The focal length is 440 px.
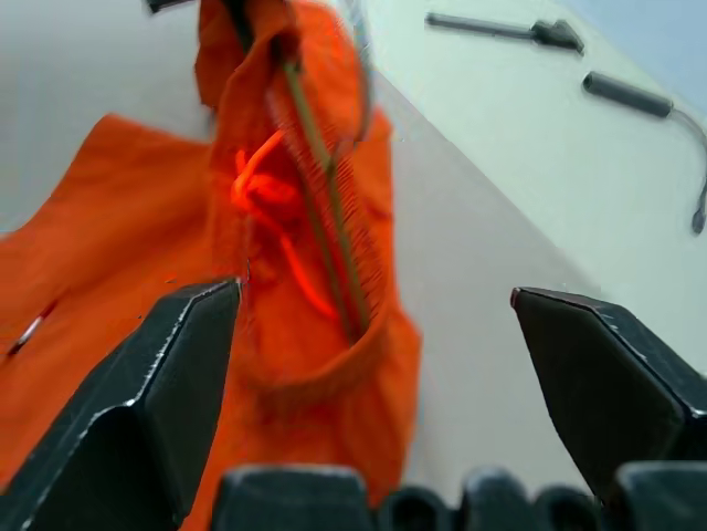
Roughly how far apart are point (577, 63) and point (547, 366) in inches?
24.63

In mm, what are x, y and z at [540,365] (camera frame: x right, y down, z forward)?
(40, 22, 92)

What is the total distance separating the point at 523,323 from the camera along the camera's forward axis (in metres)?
0.101

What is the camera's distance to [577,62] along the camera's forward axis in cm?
58.3

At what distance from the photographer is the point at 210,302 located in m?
0.081

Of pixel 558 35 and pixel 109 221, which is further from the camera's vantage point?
pixel 558 35

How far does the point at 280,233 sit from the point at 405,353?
0.100 m

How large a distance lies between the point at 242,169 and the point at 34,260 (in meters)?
0.130

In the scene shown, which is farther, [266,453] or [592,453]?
[266,453]

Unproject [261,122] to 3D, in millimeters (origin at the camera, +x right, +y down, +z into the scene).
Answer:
(-47, -75, 238)

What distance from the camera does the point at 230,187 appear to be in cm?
23.6

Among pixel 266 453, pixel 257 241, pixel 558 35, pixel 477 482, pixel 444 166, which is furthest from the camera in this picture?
pixel 558 35

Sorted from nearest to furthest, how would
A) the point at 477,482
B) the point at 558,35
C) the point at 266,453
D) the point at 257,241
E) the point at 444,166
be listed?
the point at 477,482, the point at 266,453, the point at 257,241, the point at 444,166, the point at 558,35

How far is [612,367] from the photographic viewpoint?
68mm

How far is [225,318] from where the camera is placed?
0.091 meters

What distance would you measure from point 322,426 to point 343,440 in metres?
0.012

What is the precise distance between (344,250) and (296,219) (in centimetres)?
5.2

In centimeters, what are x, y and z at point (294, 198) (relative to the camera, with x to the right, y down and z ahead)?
(-3.1, -3.5, 24.6)

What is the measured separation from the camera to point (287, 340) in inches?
9.33

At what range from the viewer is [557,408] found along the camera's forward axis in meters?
0.084

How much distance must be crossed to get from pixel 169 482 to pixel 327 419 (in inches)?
5.81

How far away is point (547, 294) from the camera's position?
0.296 ft

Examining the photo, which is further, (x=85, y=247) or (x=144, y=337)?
(x=85, y=247)
